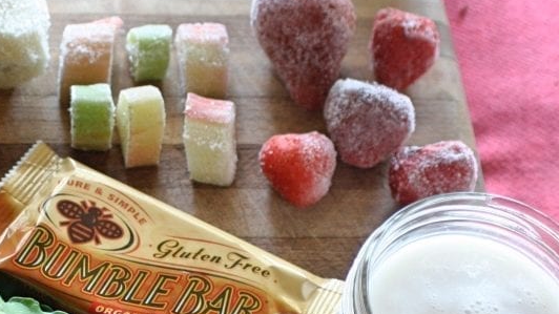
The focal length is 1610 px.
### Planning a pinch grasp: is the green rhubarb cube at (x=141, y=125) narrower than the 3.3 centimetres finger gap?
Yep.

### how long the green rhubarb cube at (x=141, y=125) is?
3.0 centimetres.

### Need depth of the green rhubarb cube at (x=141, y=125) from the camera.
60.9 centimetres.

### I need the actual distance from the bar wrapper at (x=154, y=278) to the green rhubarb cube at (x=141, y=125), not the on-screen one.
6.2 centimetres.

